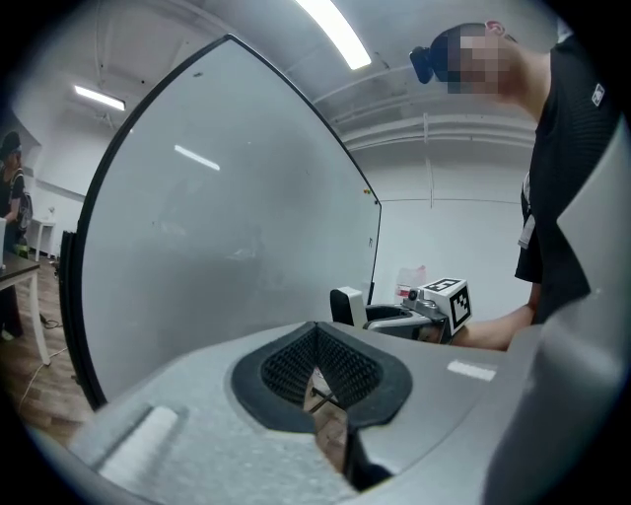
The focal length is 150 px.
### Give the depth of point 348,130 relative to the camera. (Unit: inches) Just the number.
70.7

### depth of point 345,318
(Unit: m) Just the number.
0.182

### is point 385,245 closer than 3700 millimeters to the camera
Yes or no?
Yes.

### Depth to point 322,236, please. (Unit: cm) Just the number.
50.2

